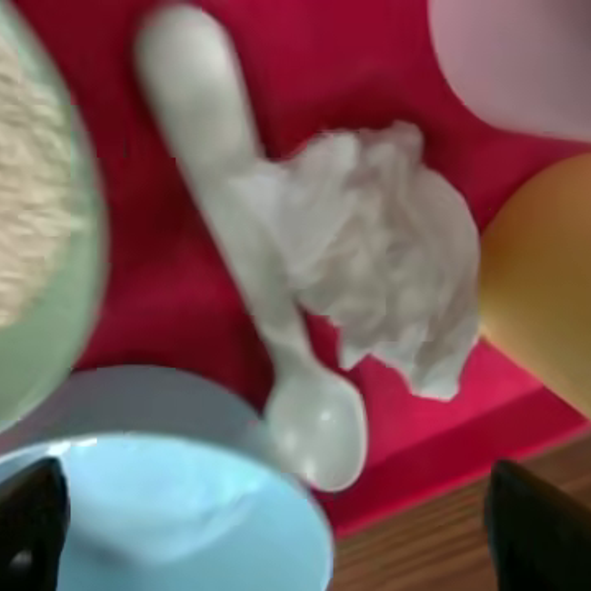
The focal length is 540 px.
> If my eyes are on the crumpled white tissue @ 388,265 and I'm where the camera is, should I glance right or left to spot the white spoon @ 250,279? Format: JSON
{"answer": "left"}
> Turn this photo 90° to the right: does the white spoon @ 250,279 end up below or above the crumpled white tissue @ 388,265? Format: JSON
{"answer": "above"}
